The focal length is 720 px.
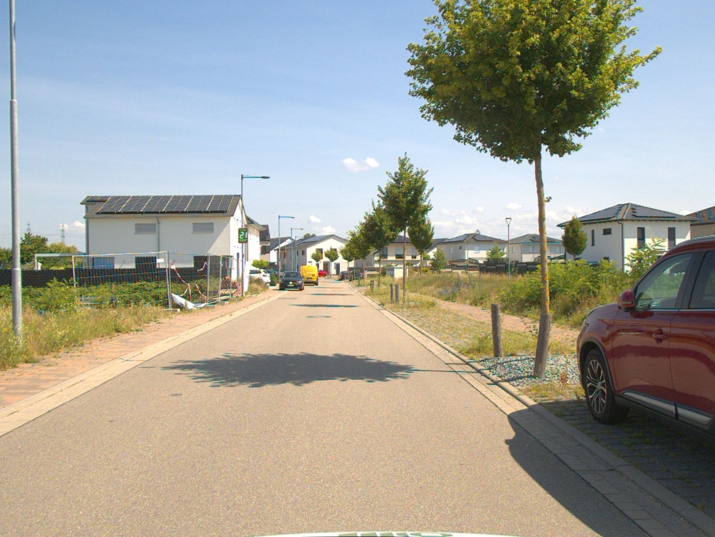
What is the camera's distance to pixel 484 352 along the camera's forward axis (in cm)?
1226

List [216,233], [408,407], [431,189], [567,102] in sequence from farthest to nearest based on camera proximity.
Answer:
[216,233] → [431,189] → [567,102] → [408,407]

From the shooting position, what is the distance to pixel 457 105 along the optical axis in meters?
10.8

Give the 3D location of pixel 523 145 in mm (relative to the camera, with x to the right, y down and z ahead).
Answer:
(2400, -1698, 10427)

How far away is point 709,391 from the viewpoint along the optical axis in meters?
5.08

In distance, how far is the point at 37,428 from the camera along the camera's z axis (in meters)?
6.81

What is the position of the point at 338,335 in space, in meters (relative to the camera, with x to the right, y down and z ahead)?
(-0.42, 1.45, 16.28)

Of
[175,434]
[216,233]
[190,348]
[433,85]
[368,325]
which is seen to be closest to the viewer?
[175,434]

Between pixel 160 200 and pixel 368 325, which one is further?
pixel 160 200

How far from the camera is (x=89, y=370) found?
1026cm

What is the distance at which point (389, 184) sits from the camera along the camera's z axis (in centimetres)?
3035

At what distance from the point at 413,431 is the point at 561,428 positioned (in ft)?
4.74

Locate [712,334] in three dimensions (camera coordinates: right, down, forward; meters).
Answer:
(2.45, 0.43, 4.98)

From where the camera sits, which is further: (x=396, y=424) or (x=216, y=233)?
(x=216, y=233)

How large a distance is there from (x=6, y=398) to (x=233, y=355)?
450cm

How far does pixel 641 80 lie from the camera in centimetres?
1040

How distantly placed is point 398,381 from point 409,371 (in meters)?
0.84

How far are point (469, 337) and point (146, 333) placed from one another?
7.18 meters

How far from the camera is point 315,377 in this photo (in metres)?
9.98

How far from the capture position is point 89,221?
196ft

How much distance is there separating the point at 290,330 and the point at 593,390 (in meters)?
11.1

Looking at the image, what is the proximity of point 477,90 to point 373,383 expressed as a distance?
4.12 meters

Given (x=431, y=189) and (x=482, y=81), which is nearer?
(x=482, y=81)
